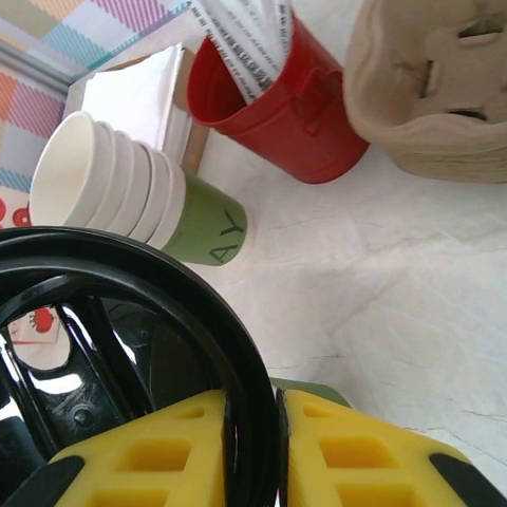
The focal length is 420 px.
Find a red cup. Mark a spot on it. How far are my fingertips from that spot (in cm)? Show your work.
Where the fingertips would meet: pixel (255, 411), depth ≈ 9.3 cm
Red cup: pixel (297, 126), depth ≈ 27.5 cm
Forward = object depth − fingertip depth = 27.5 − 9.3 = 18.2 cm
Right of the fingertips ≈ 3.1 cm
Down from the fingertips ≈ -12.0 cm
Straight-line distance = √(forward² + right² + down²) = √(18.2² + 3.1² + (-12.0)²) = 22.0 cm
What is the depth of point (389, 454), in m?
0.065
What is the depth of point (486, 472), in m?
0.230
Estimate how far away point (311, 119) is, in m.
0.274
